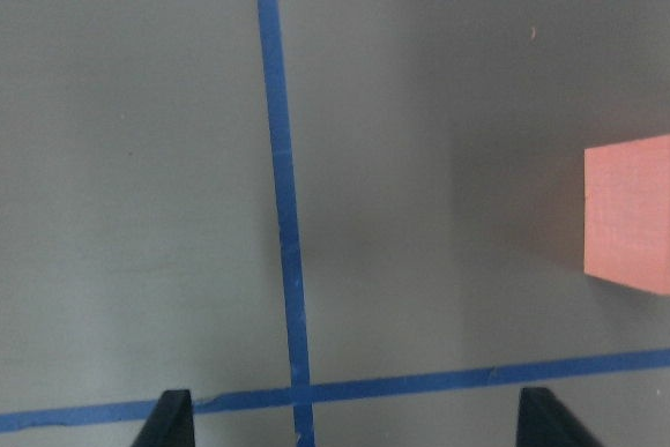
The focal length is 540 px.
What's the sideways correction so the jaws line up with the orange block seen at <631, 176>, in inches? Right: 4.9 inches.
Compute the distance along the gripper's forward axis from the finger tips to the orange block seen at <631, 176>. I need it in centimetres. 9.3 centimetres.
